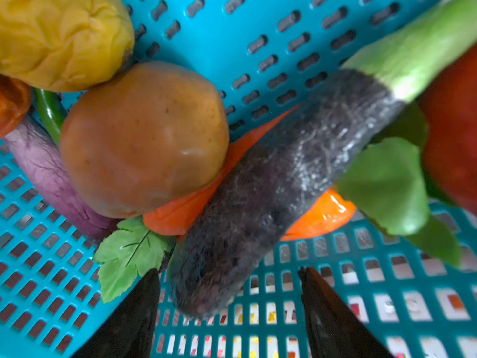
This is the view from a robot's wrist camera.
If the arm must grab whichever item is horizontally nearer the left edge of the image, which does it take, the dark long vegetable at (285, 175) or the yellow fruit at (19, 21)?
the yellow fruit
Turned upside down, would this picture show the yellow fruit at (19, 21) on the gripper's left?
no
